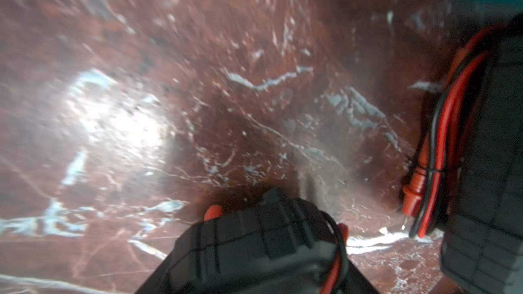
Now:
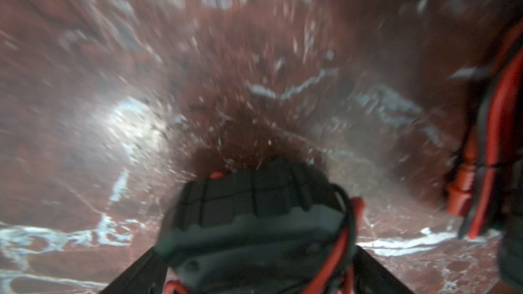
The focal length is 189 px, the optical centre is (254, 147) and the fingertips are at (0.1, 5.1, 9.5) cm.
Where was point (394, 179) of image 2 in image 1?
[359, 179]
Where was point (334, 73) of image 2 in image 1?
[309, 71]
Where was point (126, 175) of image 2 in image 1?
[84, 156]
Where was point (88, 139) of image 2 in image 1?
[40, 111]
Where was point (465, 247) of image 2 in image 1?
[416, 247]
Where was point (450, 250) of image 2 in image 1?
[403, 249]
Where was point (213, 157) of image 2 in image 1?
[185, 144]
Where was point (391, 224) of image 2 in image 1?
[354, 223]
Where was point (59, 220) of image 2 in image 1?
out of view
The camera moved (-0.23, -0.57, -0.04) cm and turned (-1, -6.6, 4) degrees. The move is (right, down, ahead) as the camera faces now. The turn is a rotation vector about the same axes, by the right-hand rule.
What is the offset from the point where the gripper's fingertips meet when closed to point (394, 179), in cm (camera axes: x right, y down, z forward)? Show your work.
In image 1: (359, 179)
Lens distortion: small
With the camera's turn undone = (359, 179) rotated by (1, 6.6, -4) degrees = (391, 169)
Parallax in y = 169 − 179 = -10 px
Pixels from centre = 169 − 147 = 22 px
Depth = (focal length × move down − pixels from centre × move ahead) / parallax = (189 × (-0.57) − 22 × (-0.04)) / (-10) = (-107.73 − (-0.88)) / (-10) = -106.85 / (-10) = 10.7 cm
Right of the camera = (x − centre x) × depth / focal length = (394 − 254) × 10.7 / 189 = 7.9 cm
Down from the camera = (y − centre y) × depth / focal length = (179 − 147) × 10.7 / 189 = 1.8 cm
Offset = (right, down, depth) − fingertips = (7.9, 1.8, 10.7) − (0.1, 5.1, 9.5) = (7.8, -3.3, 1.2) cm
Between the fingers? no
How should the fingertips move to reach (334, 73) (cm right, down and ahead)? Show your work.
In image 1: (309, 71)
Lens distortion: small
With the camera's turn undone = (309, 71) rotated by (1, 6.6, -4) degrees = (328, 59)
Parallax in y = 59 − 73 = -14 px
Pixels from centre = 59 − 147 = -88 px
Depth = (focal length × move down − pixels from centre × move ahead) / parallax = (189 × (-0.57) − (-88) × (-0.04)) / (-14) = (-107.73 − 3.52) / (-14) = -111.25 / (-14) = 7.9 cm
Right of the camera ≈ 3.4 cm
Down from the camera ≈ -2.9 cm
Offset = (right, down, depth) − fingertips = (3.4, -2.9, 7.9) − (0.1, 5.1, 9.5) = (3.3, -8.0, -1.6) cm
Between the fingers? no
